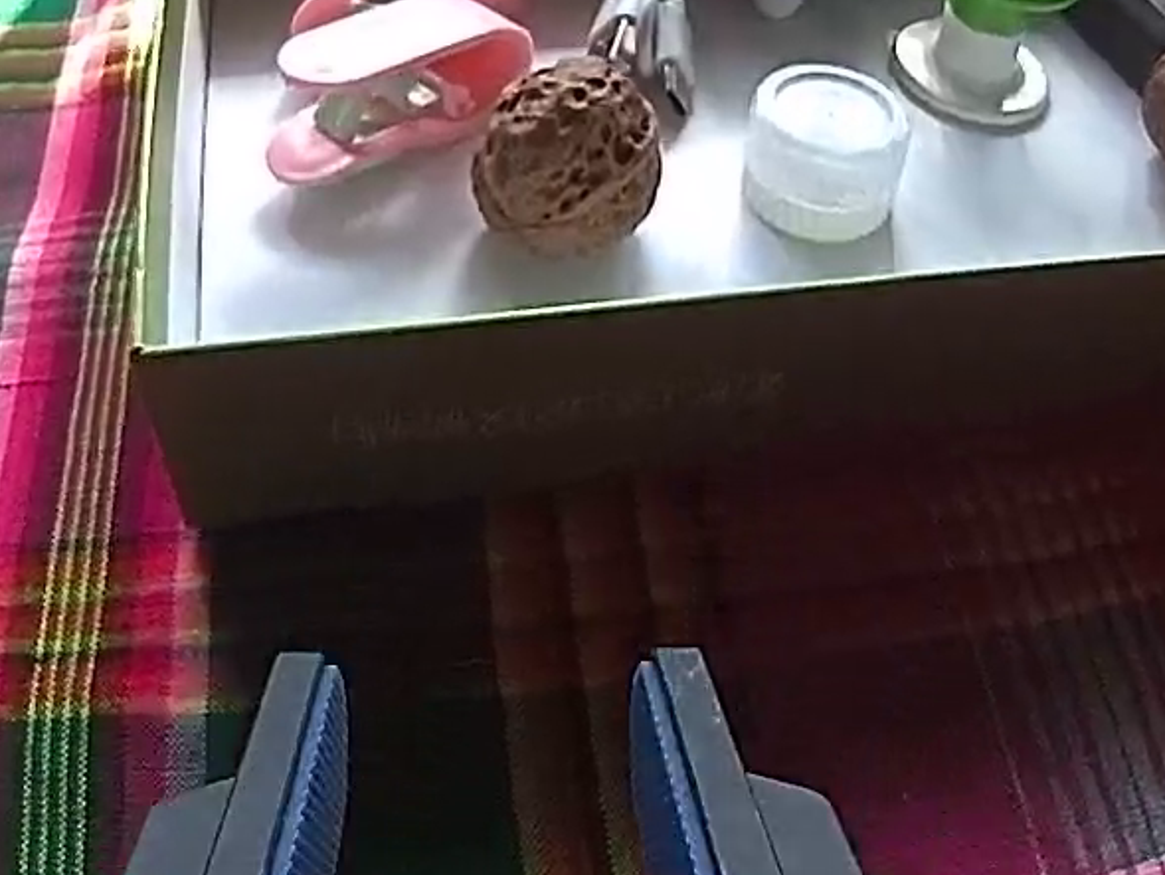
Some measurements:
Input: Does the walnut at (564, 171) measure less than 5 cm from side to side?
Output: yes
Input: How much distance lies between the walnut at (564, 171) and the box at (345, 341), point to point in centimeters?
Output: 5.5 cm
